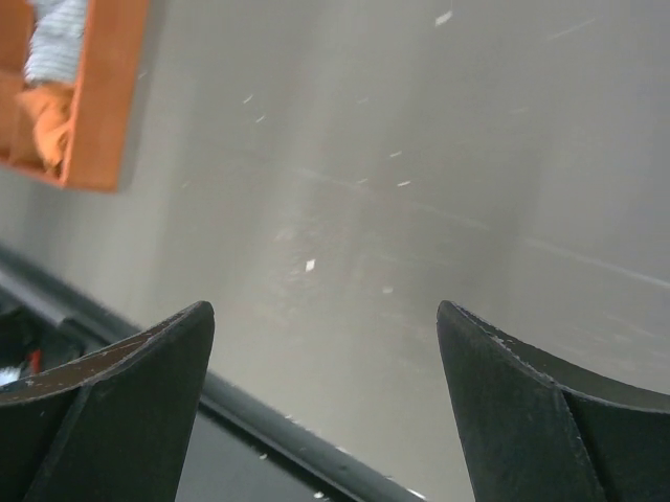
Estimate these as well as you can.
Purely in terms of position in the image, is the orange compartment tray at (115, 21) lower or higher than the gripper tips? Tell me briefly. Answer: The orange compartment tray at (115, 21) is higher in the image.
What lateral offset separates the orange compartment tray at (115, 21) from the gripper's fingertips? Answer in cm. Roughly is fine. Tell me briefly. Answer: 18 centimeters to the left or so.
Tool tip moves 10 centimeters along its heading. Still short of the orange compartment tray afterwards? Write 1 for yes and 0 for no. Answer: 1
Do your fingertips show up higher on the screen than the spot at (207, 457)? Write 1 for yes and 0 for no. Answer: 1.
